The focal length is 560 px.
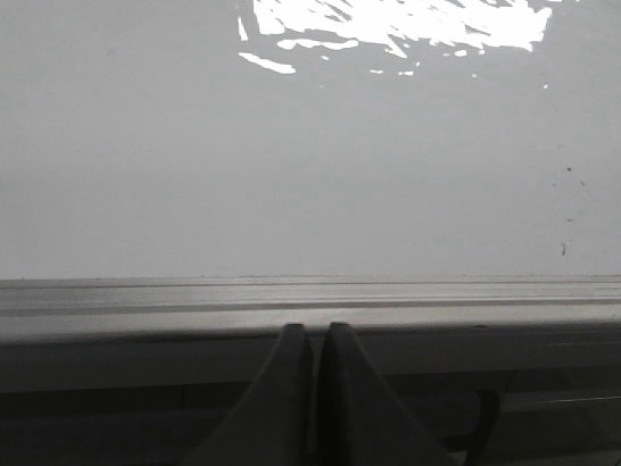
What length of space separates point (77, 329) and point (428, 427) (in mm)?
125

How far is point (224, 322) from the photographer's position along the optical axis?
17.8cm

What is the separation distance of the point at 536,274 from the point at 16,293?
170mm

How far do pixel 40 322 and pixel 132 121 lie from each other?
0.067 meters

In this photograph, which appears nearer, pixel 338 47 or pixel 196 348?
pixel 196 348

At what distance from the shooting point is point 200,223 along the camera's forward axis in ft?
0.592

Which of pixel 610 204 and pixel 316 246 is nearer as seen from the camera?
pixel 316 246

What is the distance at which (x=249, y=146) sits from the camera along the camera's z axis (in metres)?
0.186

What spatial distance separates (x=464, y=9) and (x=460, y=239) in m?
0.087

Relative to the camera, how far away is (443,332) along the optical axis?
0.189 meters

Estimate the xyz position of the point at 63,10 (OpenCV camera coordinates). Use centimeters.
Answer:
(-7.9, -7.1, 17.8)

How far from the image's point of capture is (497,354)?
19.5 cm

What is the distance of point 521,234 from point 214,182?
0.362 feet

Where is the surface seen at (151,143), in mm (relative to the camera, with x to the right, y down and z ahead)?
(-51, -29, 180)

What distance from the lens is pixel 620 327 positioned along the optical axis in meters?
0.204

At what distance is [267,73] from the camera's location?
0.190m

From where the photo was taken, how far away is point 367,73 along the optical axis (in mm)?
197

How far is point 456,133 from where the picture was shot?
201mm

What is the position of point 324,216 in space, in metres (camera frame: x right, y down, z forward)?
(0.005, -0.006, 0.189)

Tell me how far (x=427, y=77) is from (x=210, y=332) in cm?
11.6
